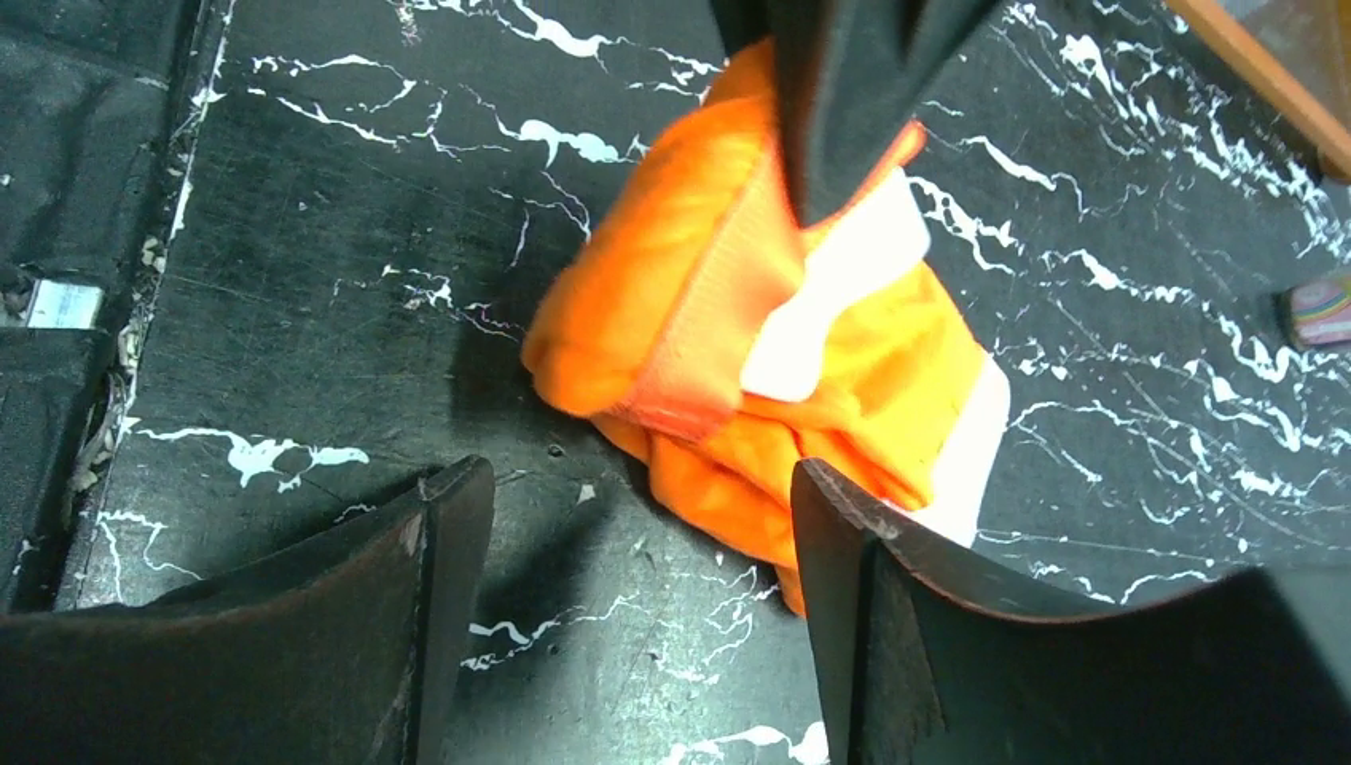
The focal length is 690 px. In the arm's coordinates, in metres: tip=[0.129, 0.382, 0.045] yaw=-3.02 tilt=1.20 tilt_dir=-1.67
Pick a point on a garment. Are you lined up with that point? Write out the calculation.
Garment: pixel (749, 335)
Spot straight below the gripper: (584, 488)
Offset right in the picture ≈ 0.012 m
Offset up in the picture ≈ 0.025 m
Picture right, in the arm's axes = (cos(yaw), sin(yaw)) = (cos(-3.02), sin(-3.02)) = (-0.993, -0.121)
Picture up, in the arm's axes = (-sin(yaw), cos(yaw)) = (0.121, -0.993)
Move = offset right × picture right + offset up × picture up = 0.012 × (-0.993, -0.121) + 0.025 × (0.121, -0.993) = (-0.009, -0.026) m
Goal = tip + move = (0.129, 0.382) + (-0.009, -0.026) = (0.120, 0.356) m
Distance to move = √((-0.009)² + (-0.026)²) = 0.028 m
Lined up (within 0.02 m)? 0.028 ≥ 0.02, so no
